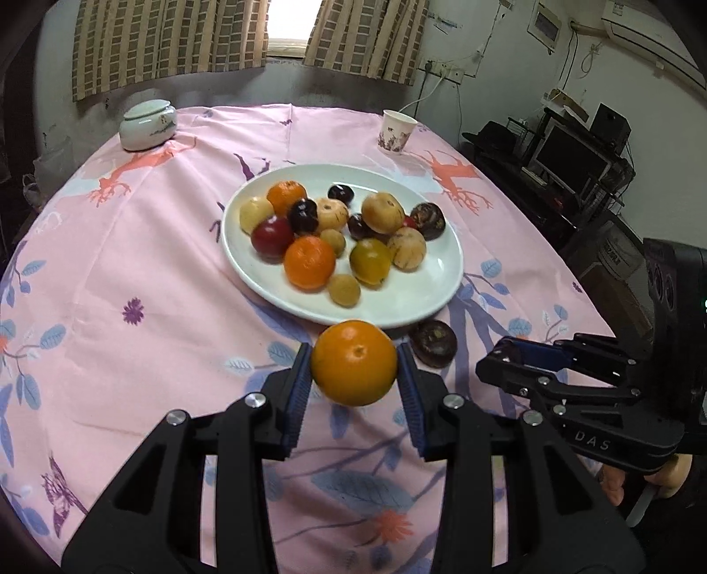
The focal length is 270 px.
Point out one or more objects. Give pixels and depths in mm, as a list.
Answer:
- white plate (438, 290): 256 mm
- tablecloth (131, 247): 225 mm

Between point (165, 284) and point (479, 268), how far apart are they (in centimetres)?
34.9

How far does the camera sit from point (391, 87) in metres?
1.004

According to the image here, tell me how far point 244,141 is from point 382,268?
393mm

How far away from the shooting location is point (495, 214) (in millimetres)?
423

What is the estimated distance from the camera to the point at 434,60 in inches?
36.12

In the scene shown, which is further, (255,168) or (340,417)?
(255,168)

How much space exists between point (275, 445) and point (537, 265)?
420 mm

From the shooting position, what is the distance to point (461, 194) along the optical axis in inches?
17.48

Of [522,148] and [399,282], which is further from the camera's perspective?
[522,148]

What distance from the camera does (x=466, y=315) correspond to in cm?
26.4

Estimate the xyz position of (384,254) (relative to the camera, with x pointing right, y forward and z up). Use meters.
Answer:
(0.027, 0.242, 0.023)

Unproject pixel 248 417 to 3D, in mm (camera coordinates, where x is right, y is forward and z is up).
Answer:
(-30, 67, -40)

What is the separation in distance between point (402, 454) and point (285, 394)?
13.1 cm

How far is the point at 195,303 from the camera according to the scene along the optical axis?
0.207 m

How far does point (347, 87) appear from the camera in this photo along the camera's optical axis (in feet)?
3.203

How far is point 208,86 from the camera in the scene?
796mm

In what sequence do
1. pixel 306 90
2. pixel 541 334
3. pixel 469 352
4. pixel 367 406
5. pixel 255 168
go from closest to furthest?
1. pixel 367 406
2. pixel 469 352
3. pixel 541 334
4. pixel 255 168
5. pixel 306 90
